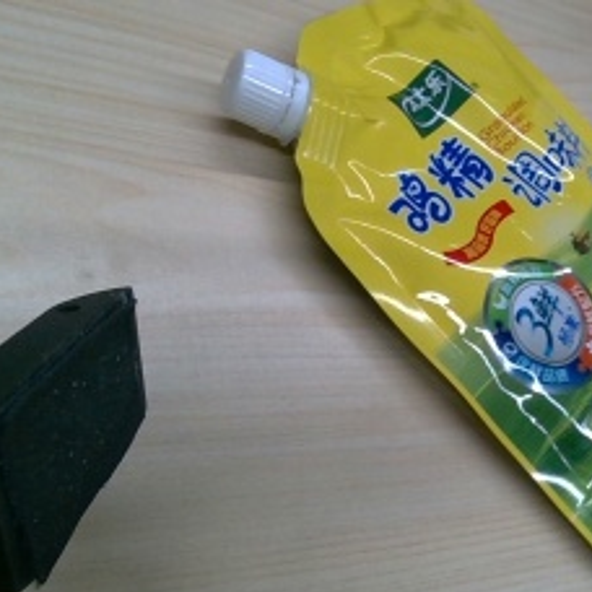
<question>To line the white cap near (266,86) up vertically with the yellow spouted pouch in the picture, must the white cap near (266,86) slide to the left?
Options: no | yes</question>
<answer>no</answer>
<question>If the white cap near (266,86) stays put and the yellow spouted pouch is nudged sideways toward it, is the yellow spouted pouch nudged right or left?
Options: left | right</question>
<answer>left</answer>
